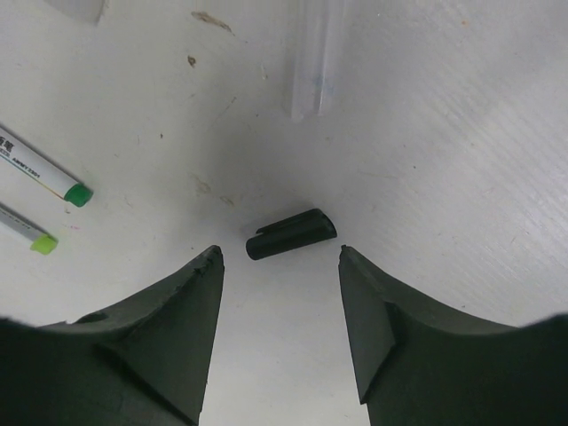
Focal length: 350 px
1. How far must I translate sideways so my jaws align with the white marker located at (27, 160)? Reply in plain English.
In the left-right direction, the white marker located at (27, 160) is displaced from the claw by 0.12 m left.
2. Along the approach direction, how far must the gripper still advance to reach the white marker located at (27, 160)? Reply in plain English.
The approach-axis offset between the TCP and the white marker located at (27, 160) is 0.04 m.
